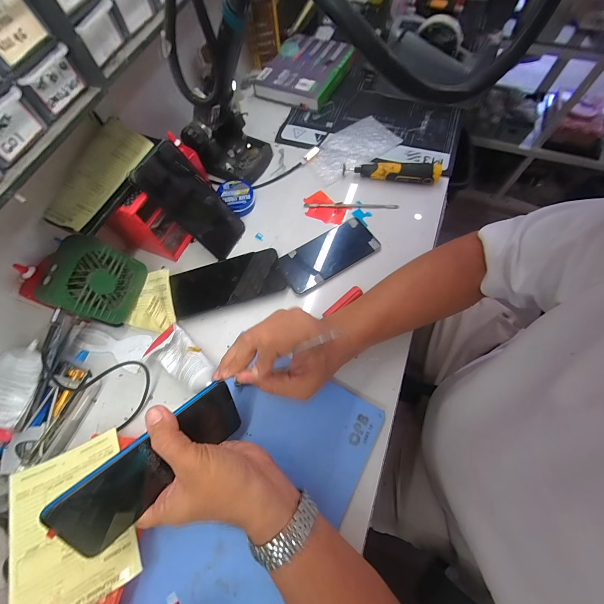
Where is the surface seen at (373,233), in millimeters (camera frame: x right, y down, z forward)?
(118, -113, 452)

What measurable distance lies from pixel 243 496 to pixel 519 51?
0.51 meters

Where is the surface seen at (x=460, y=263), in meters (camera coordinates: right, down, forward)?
(0.195, -0.048, 0.337)

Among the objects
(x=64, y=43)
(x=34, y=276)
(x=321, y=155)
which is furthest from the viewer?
(x=321, y=155)

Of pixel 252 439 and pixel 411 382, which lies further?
pixel 411 382

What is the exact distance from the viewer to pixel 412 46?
52.8 centimetres

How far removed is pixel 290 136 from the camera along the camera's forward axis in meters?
0.55

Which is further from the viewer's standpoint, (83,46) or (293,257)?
(293,257)

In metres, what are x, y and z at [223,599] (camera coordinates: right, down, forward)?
(-0.081, 0.305, 0.282)

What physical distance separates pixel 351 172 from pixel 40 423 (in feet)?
1.96

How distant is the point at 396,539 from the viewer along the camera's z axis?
47.9cm

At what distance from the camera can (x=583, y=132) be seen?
3.779 ft

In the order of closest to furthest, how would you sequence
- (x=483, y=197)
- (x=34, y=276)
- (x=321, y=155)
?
(x=34, y=276)
(x=321, y=155)
(x=483, y=197)

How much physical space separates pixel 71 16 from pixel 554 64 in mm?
1591

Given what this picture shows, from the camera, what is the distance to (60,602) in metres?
0.25

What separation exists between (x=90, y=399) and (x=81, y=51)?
1.258ft

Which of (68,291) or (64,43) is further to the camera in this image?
(68,291)

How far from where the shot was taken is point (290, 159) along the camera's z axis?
0.53m

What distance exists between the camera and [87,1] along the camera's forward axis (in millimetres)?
229

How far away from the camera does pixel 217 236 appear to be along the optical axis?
30.34 inches

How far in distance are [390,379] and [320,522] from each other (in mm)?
180

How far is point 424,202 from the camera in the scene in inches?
18.63

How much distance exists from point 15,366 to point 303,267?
1.254ft
